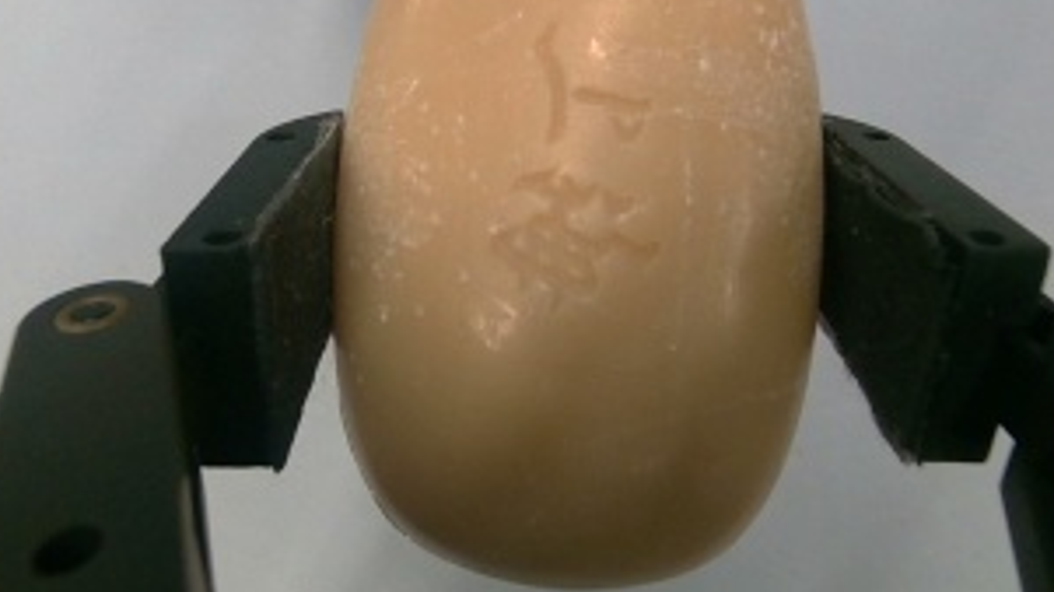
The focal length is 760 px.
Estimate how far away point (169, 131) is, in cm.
19.8
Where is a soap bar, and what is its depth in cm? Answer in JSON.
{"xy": [579, 194], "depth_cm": 7.8}
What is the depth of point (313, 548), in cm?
18.6
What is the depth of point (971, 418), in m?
0.077
